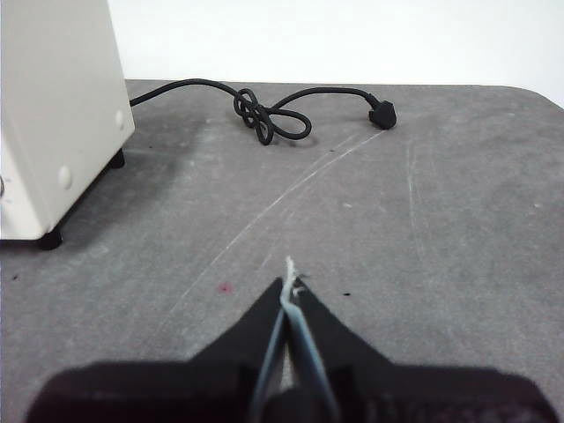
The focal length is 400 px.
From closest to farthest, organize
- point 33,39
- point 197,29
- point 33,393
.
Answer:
point 33,393, point 33,39, point 197,29

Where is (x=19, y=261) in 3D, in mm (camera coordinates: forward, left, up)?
(311, 210, -40)

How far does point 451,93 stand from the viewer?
668 millimetres

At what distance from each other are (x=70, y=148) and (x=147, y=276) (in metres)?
0.122

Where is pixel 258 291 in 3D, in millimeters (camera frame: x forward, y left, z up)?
(287, 22, -59)

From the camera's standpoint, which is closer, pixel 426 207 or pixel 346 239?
pixel 346 239

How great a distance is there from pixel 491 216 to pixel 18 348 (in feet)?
1.254

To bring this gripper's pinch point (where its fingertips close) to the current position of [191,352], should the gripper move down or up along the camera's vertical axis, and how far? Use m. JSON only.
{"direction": "down", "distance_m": 0.061}

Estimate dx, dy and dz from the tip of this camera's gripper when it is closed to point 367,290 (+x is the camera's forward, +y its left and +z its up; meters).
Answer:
(0.155, -0.057, -0.032)

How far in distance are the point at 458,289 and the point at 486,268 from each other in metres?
0.037

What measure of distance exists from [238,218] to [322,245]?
8.4 cm

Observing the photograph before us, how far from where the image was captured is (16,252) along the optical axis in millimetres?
319

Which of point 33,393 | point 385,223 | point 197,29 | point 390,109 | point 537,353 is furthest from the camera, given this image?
point 197,29

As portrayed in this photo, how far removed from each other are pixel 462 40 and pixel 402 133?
26.5 centimetres

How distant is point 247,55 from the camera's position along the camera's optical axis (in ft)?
2.297

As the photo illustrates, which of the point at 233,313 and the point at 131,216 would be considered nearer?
the point at 233,313

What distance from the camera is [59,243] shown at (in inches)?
12.91

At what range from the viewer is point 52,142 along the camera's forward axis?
0.295 meters

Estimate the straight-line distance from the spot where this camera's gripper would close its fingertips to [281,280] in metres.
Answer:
0.012

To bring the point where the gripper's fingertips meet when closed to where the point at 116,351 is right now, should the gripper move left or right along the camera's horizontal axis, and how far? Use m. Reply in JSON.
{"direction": "left", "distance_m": 0.105}

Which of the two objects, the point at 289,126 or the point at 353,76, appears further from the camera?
the point at 353,76

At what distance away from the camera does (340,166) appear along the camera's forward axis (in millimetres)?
452

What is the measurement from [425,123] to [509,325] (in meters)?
0.355

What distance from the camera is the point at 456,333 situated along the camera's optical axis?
10.15 inches

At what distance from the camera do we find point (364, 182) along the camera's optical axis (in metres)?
0.419

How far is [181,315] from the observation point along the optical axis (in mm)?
267

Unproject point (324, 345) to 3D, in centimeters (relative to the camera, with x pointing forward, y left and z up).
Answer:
(8.5, -0.8, -2.9)
